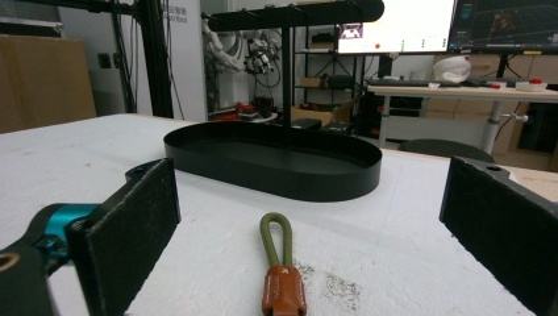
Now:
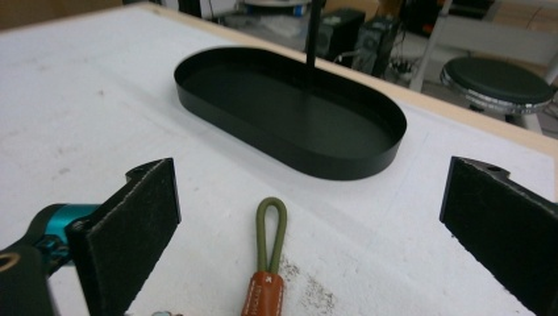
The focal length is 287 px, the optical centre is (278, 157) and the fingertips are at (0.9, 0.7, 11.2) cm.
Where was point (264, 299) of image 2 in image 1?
[284, 285]
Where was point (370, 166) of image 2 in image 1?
[360, 186]
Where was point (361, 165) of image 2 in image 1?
[351, 184]
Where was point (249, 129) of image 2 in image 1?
[240, 168]
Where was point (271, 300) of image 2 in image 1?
[293, 286]
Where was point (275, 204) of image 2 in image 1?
[277, 219]
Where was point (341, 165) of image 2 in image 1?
[333, 185]
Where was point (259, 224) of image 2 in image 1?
[265, 232]
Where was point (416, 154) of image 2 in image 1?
[397, 179]
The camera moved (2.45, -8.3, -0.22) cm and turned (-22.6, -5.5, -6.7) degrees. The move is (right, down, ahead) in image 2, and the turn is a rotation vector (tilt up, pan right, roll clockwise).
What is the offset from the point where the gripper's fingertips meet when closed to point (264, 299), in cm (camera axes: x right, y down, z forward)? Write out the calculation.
Match in image 1: (284, 285)
Lens distortion: small
With the camera's turn undone = (284, 285) rotated by (22.6, 5.5, 6.7) degrees = (303, 166)
Shift in y = 166 − 299 = -133 px
Pixels from centre = 166 − 157 = 9 px
Depth = (focal length × move down − pixels from centre × move ahead) ÷ shift = (287 × (-8.3) − 9 × (-0.22)) ÷ (-133) = (-2382.1 − (-1.98)) ÷ (-133) = -2380.12 ÷ (-133) = 17.9 cm
Right of the camera = (x − centre x) × depth ÷ focal length = (264 − 278) × 17.9 ÷ 287 = -0.9 cm
Down from the camera = (y − centre y) × depth ÷ focal length = (299 − 157) × 17.9 ÷ 287 = 8.9 cm
Offset = (right, down, depth) − fingertips = (-0.9, 8.9, 17.9) − (0.9, 0.7, 11.2) = (-1.8, 8.2, 6.7) cm
Is that point where the fingertips would close? no
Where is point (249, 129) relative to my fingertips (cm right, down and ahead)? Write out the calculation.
Match in image 1: (240, 168)
Lens distortion: small
With the camera's turn undone = (240, 168) rotated by (22.6, 5.5, 6.7) degrees = (272, 48)
Shift in y = 48 − 129 = -81 px
Pixels from centre = 48 − 157 = -109 px
Depth = (focal length × move down − pixels from centre × move ahead) ÷ shift = (287 × (-8.3) − (-109) × (-0.22)) ÷ (-81) = (-2382.1 − 23.98) ÷ (-81) = -2406.08 ÷ (-81) = 29.7 cm
Right of the camera = (x − centre x) × depth ÷ focal length = (249 − 278) × 29.7 ÷ 287 = -3.0 cm
Down from the camera = (y − centre y) × depth ÷ focal length = (129 − 157) × 29.7 ÷ 287 = -2.9 cm
Offset = (right, down, depth) − fingertips = (-3.0, -2.9, 29.7) − (0.9, 0.7, 11.2) = (-3.9, -3.6, 18.5) cm
Is that point where the fingertips would close? no
